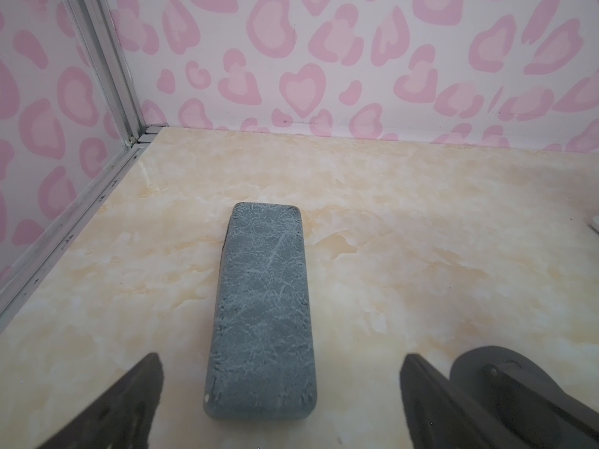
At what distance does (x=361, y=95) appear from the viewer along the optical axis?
0.413 m

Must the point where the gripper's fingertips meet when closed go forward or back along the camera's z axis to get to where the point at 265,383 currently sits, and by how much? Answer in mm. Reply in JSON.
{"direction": "forward", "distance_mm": 49}

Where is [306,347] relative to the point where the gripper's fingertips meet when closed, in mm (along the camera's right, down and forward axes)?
(11, 24, 67)

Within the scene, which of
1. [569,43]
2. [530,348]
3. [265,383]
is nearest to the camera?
[265,383]

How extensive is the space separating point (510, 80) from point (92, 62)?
2.048 ft

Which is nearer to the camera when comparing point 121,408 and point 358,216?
point 121,408

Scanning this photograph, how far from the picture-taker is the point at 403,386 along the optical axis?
98 mm

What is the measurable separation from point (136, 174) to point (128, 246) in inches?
4.74

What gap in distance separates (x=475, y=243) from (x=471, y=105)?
26.3 centimetres

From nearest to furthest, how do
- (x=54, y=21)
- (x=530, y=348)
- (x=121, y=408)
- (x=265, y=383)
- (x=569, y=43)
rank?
(x=121, y=408) < (x=265, y=383) < (x=530, y=348) < (x=54, y=21) < (x=569, y=43)

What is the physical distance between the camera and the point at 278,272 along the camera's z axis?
0.194 meters

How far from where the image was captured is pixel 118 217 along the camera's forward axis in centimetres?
25.9

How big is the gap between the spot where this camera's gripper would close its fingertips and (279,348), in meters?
0.068

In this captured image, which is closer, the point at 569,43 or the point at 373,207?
the point at 373,207

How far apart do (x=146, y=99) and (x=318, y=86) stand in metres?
0.290

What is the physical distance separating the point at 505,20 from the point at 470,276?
0.340 m

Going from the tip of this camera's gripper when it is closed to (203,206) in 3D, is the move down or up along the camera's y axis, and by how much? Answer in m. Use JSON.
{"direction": "up", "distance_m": 0.069}

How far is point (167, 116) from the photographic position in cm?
43.1

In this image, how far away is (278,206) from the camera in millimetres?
242

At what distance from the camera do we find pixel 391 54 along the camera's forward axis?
377 mm

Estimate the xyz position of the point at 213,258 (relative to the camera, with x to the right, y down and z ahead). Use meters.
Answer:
(-0.083, 0.030, 0.236)

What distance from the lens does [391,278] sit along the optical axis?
9.47 inches

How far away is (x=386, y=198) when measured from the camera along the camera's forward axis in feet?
1.054

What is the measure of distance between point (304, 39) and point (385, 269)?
12.61 inches

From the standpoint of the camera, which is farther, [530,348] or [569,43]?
[569,43]

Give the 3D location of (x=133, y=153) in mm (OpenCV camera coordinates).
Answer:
(-258, -103, 371)

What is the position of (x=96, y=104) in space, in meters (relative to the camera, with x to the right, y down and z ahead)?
(-0.311, -0.171, 0.360)
